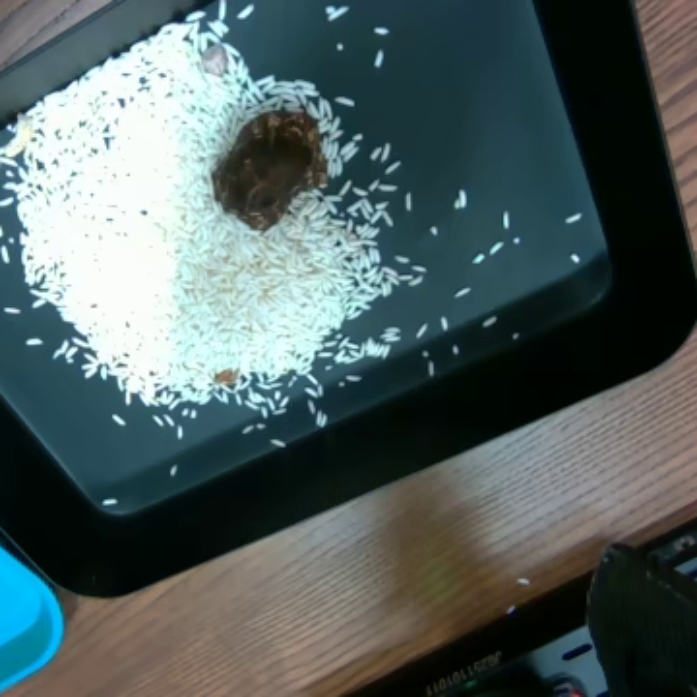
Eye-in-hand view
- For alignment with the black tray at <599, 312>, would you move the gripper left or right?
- right
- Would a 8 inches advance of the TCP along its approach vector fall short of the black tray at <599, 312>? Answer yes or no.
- no
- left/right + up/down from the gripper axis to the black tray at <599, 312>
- 5.0 inches to the right / 0.9 inches down
